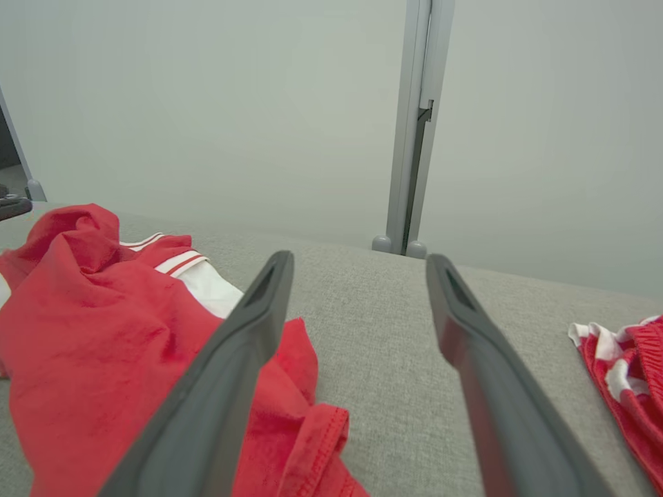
what is distance between pixel (264, 191) and pixel (661, 130)
Measure in m. No need to be exact. Just the number. 0.69
Is pixel (62, 377) more in the foreground than pixel (661, 130)? Yes
Which is closer to where the photo was taken from, pixel (488, 128) or pixel (287, 179)? pixel (488, 128)
Is pixel (426, 427) nearer to the camera than pixel (435, 199), or the other way round? pixel (426, 427)
What is the depth value of pixel (264, 191)? Measure in m. No need to be exact. Just the number. 0.72
